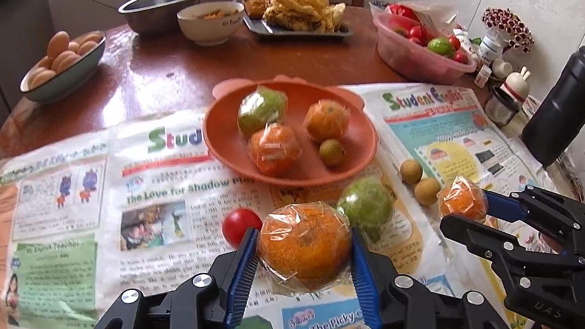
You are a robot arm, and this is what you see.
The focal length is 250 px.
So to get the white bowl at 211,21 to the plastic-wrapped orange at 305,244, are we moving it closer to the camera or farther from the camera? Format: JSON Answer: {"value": "closer"}
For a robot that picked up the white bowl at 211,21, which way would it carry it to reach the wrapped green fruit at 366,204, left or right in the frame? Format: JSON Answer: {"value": "right"}
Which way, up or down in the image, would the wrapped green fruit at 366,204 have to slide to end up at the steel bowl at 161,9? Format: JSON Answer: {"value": "up"}
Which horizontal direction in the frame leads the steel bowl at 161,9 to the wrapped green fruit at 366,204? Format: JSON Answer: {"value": "right"}
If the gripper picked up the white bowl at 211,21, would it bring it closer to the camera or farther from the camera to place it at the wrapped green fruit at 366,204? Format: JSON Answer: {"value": "closer"}
